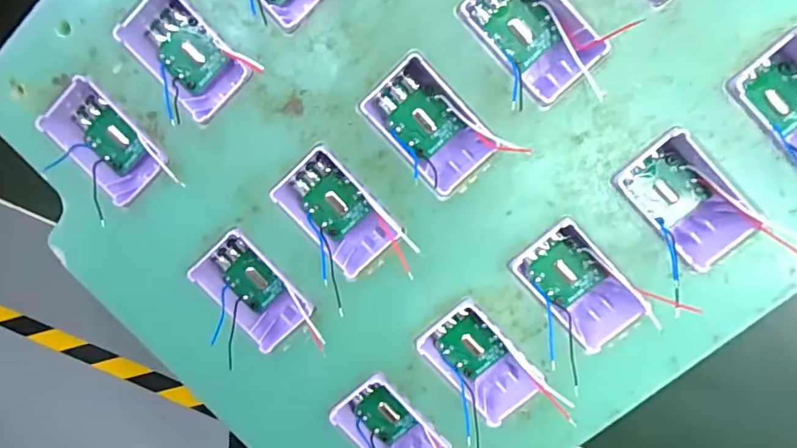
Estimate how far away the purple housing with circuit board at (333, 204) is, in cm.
12.3
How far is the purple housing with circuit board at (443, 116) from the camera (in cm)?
11.7
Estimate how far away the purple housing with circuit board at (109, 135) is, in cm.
12.4
